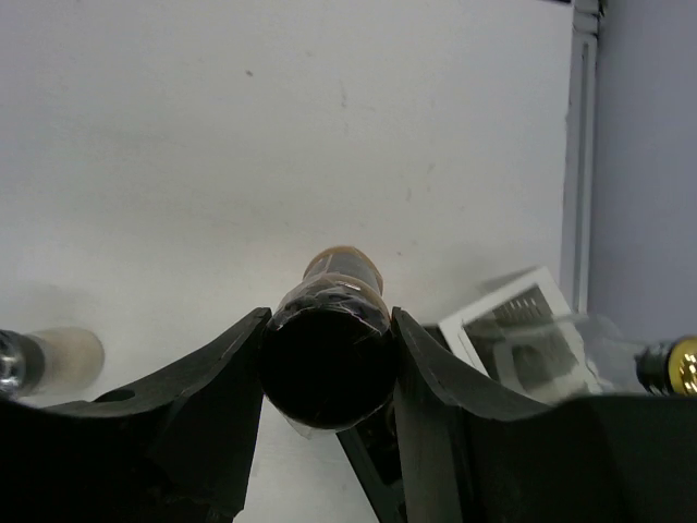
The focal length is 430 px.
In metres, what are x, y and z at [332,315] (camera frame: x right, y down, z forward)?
(-0.004, 0.013, 0.118)

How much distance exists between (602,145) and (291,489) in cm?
55.3

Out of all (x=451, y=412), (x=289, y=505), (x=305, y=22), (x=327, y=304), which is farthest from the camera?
(x=305, y=22)

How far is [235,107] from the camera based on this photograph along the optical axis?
471 millimetres

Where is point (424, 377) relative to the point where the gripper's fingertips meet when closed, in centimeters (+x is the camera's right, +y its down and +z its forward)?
(2.2, 0.6, -6.3)

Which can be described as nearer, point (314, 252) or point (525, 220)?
point (314, 252)

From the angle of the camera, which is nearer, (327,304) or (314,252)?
(327,304)

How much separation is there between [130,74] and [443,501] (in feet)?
1.737

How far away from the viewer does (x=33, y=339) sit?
0.328 meters

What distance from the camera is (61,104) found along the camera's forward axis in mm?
450

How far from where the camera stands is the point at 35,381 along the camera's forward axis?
326mm

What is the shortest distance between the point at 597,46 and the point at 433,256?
0.379m

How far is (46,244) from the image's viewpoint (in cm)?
43.1

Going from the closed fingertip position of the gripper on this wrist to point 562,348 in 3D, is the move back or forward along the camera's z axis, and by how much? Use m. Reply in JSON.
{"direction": "forward", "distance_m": 0.194}

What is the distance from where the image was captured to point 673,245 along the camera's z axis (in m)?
0.426

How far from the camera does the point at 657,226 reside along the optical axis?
44.8 cm

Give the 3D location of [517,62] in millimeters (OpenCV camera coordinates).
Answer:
(207, -252, 518)

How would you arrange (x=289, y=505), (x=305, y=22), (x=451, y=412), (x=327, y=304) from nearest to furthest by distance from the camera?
(x=451, y=412) < (x=327, y=304) < (x=289, y=505) < (x=305, y=22)

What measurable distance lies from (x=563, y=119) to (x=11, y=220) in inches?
24.66

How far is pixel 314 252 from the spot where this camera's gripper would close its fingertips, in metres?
0.315

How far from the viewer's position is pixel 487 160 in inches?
19.57

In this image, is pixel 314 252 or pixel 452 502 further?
pixel 314 252

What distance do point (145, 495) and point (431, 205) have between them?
45.0 centimetres

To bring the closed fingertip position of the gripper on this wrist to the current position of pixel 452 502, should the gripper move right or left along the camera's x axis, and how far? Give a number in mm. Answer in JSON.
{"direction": "right", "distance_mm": 23}

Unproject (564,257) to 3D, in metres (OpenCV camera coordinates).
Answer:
(0.254, -0.012, 0.499)

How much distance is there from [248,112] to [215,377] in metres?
0.440

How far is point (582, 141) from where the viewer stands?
529mm
